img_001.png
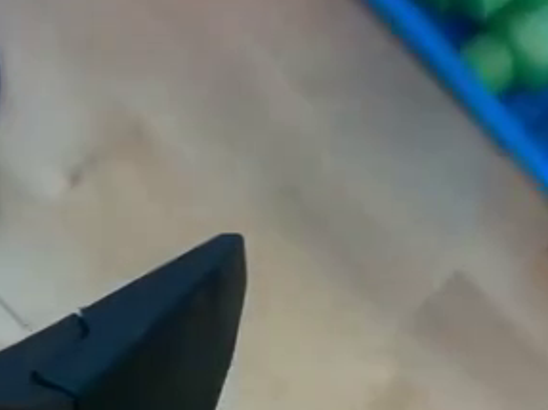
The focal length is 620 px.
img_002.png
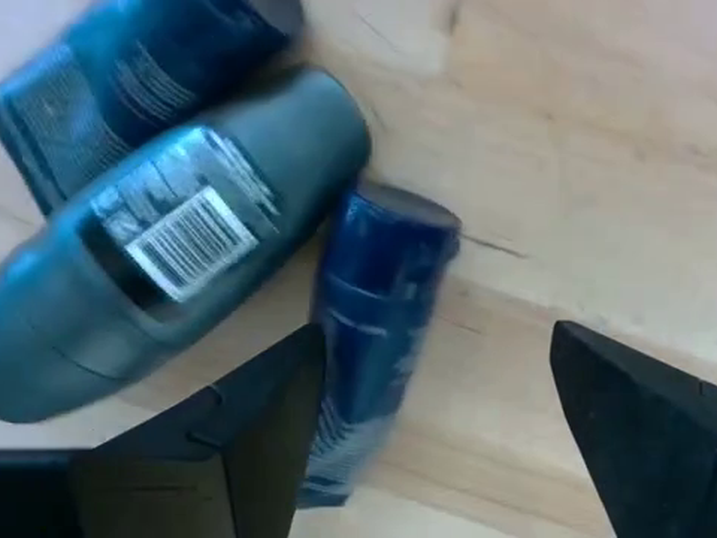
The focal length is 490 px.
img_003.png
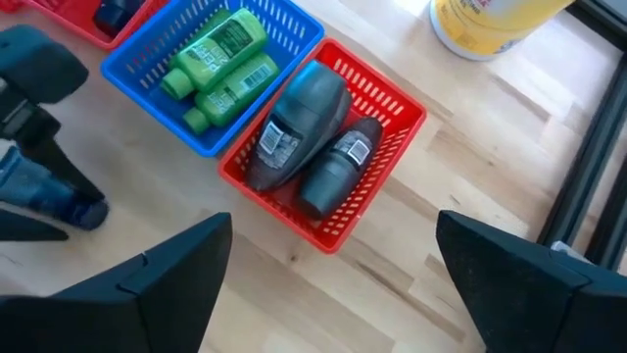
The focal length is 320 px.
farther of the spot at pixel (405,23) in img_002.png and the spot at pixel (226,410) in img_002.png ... The spot at pixel (405,23) in img_002.png.
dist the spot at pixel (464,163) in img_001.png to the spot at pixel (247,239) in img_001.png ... 0.087 meters.
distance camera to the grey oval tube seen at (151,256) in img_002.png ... 0.109 meters.
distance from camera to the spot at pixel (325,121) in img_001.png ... 0.235 meters.
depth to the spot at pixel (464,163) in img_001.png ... 0.233 meters.
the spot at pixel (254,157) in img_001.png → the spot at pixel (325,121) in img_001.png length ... 0.030 meters.
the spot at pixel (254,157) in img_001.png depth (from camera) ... 0.236 meters.
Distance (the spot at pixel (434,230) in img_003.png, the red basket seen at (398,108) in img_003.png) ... 0.129 meters.
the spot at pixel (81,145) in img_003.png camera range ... 0.288 meters.
